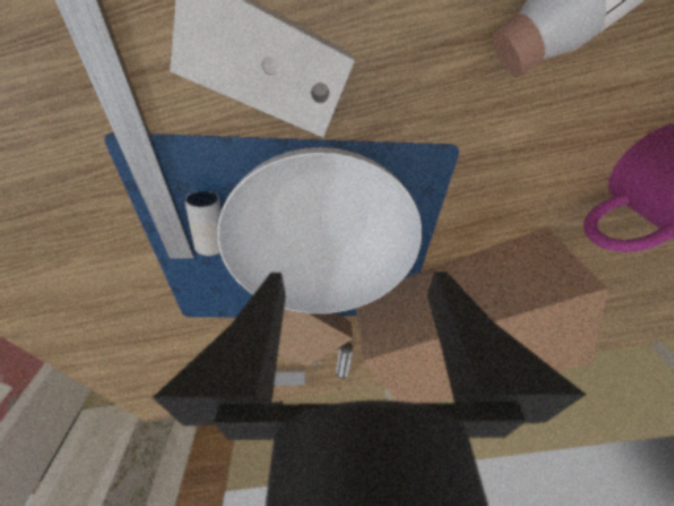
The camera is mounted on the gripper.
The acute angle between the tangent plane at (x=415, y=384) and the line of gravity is 90 deg.
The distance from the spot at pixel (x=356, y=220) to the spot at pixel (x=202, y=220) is 132 mm.
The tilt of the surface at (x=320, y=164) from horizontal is 37 deg.
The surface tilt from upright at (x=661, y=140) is 1 deg.
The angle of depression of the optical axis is 49 deg.
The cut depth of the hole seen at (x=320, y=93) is 19 mm.
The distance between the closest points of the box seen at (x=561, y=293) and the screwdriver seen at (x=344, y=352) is 40 mm.
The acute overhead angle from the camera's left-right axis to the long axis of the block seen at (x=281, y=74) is 24 deg.
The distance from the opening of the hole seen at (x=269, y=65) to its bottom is 3 mm.
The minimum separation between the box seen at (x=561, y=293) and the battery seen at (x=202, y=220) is 153 mm.
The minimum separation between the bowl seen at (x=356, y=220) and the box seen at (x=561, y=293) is 37 mm.
